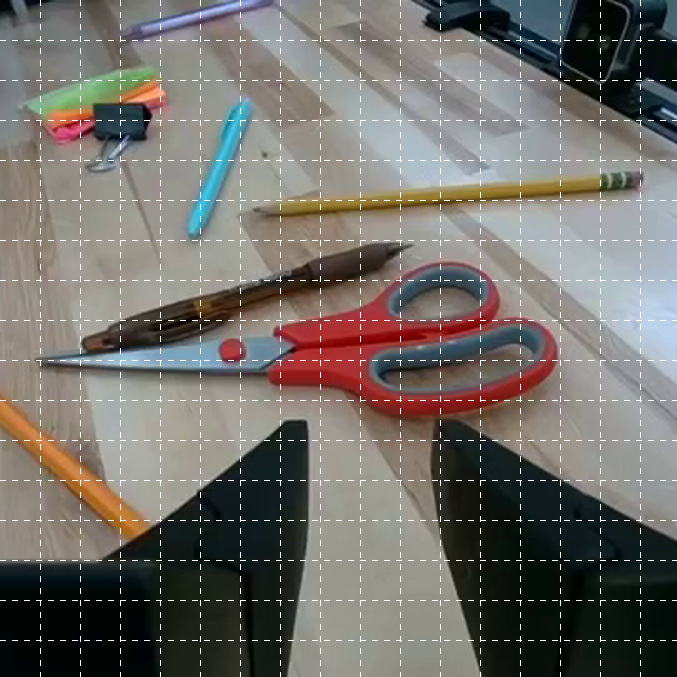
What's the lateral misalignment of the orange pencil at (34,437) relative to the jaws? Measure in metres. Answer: Left by 0.111 meters.
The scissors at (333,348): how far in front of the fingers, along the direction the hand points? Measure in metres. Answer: 0.121 meters.
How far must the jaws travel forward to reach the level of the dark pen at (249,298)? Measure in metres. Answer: 0.153 meters.
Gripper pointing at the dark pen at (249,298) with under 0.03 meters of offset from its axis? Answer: No.
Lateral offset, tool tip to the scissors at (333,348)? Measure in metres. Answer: Left by 0.005 meters.
